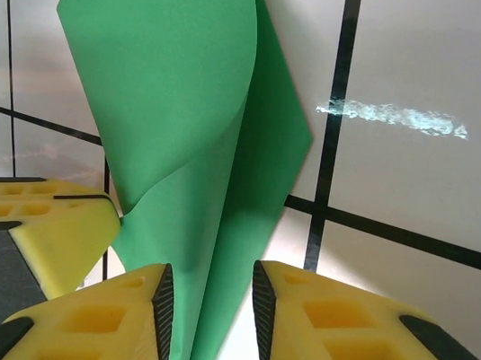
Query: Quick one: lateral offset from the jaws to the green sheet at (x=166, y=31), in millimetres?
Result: About 16 millimetres left.
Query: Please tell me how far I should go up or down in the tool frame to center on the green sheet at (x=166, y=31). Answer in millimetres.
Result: The gripper should go 54 millimetres up.
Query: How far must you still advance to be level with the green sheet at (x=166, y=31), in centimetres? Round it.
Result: 6 centimetres forward.
